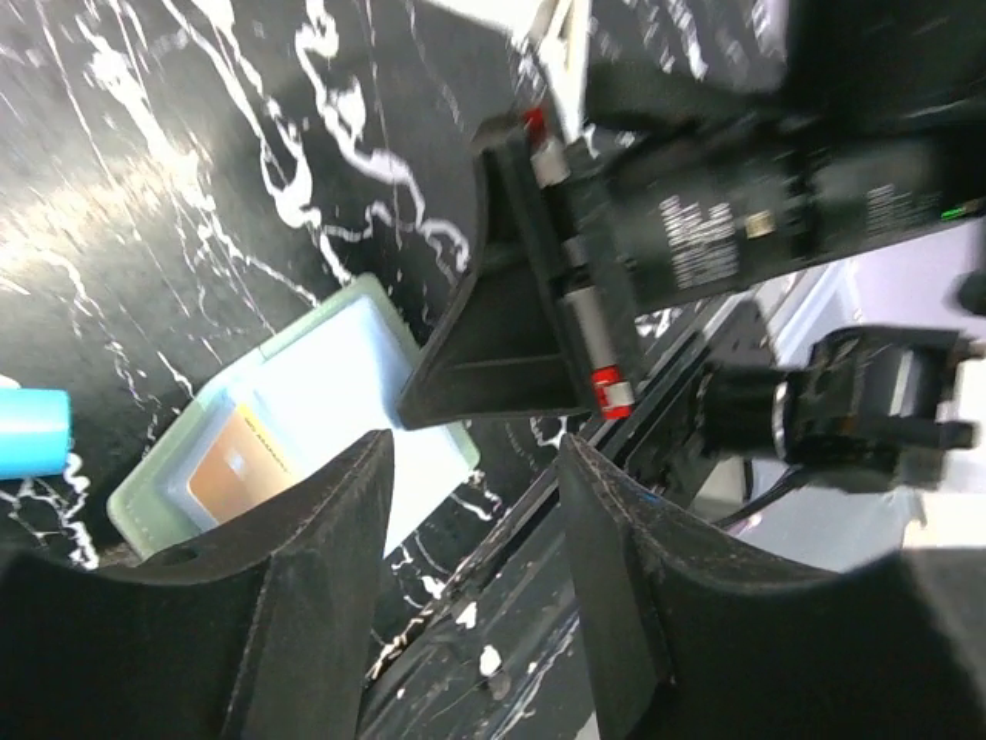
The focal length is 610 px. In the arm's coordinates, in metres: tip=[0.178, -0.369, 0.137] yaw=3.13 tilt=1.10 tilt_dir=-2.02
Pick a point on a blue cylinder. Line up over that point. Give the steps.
Blue cylinder: pixel (36, 417)
Spot straight below the gripper: (300, 436)
Offset right in the picture ≈ -0.083 m
Offset up in the picture ≈ 0.006 m
Picture right, in the arm's axes = (cos(yaw), sin(yaw)) = (cos(3.13), sin(3.13)) = (-1.000, 0.012)
Picture up, in the arm's axes = (-sin(yaw), cos(yaw)) = (-0.012, -1.000)
Move = offset right · picture right + offset up · picture up = -0.083 · (-1.000, 0.012) + 0.006 · (-0.012, -1.000) = (0.083, -0.007) m
Goal = tip + move = (0.178, -0.369) + (0.083, -0.007) = (0.261, -0.376) m
Length of the move = √(0.083² + (-0.007)²) = 0.083 m
Lined up already (within 0.02 m)? 0.083 ≥ 0.02, so no
